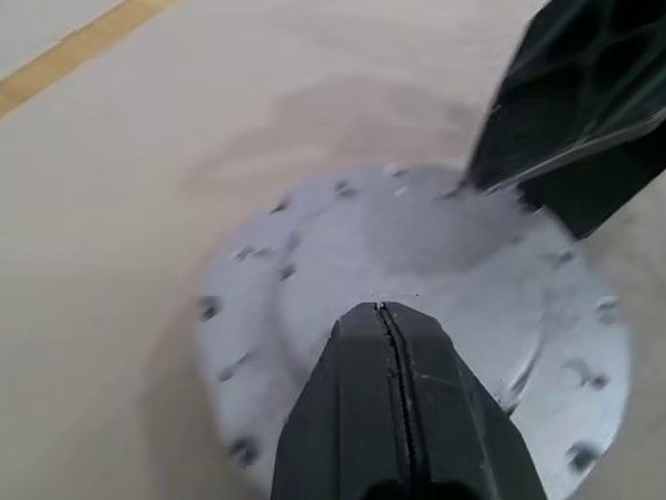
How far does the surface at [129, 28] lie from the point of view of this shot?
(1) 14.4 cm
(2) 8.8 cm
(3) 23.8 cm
(3)
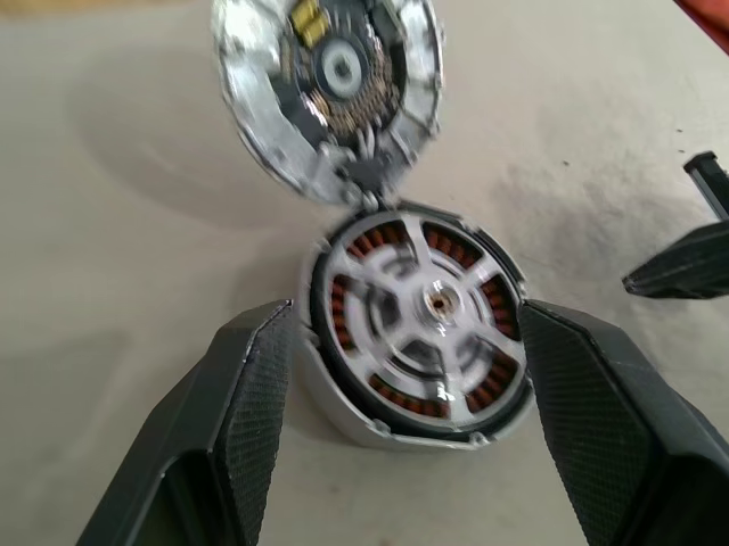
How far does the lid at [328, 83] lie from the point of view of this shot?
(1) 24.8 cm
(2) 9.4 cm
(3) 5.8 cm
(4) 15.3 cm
(4)
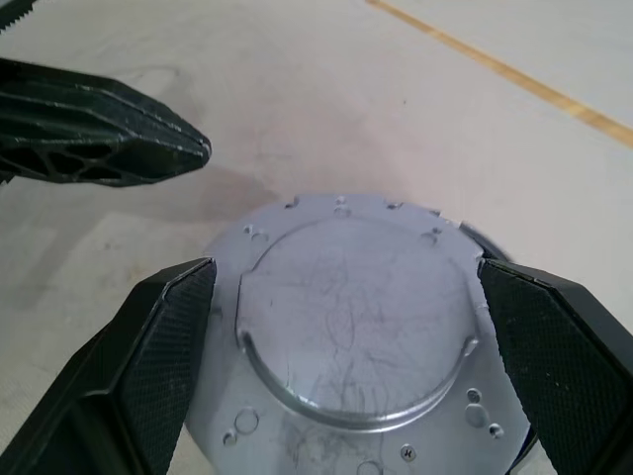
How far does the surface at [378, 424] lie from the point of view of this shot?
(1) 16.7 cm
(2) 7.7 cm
(2)
